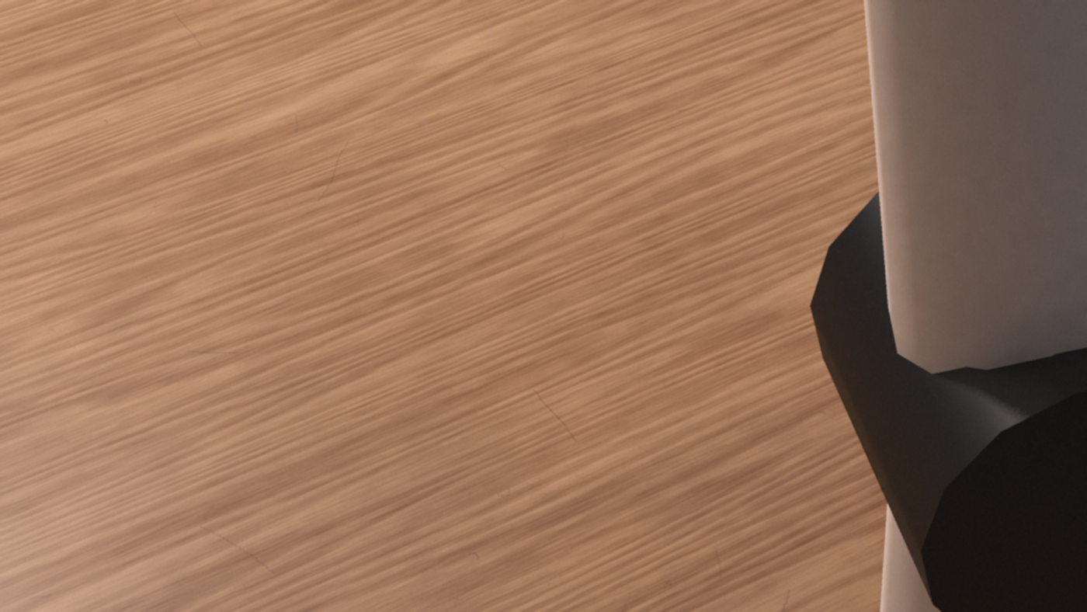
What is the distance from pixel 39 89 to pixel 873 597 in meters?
0.397

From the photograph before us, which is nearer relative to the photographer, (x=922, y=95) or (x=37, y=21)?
(x=922, y=95)

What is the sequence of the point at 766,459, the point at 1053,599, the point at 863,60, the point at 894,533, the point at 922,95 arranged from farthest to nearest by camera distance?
the point at 863,60
the point at 766,459
the point at 894,533
the point at 1053,599
the point at 922,95

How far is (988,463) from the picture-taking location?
0.464m

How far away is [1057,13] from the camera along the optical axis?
0.417 m

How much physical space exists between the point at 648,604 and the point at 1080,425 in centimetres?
26.9

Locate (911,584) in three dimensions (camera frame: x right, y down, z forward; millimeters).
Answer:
(78, 59, 526)

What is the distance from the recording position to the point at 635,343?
0.805 meters

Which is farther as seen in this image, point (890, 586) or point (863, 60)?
point (863, 60)

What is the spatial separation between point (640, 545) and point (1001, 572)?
0.844 feet

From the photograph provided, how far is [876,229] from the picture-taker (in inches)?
20.24

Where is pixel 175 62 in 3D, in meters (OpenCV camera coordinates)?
(-0.141, -0.093, 0.945)

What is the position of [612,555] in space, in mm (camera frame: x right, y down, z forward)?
(20, 74, 730)

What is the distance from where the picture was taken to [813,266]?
83.3 centimetres

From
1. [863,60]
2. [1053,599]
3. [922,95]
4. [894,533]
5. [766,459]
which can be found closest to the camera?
[922,95]

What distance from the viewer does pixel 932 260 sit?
46.2 centimetres

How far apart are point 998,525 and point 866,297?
0.192 feet

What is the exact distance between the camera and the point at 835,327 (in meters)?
0.521

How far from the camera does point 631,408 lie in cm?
78.1

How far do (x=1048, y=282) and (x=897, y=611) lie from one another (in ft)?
0.359

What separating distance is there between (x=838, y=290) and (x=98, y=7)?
0.530 meters

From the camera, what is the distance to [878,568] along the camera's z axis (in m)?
0.722
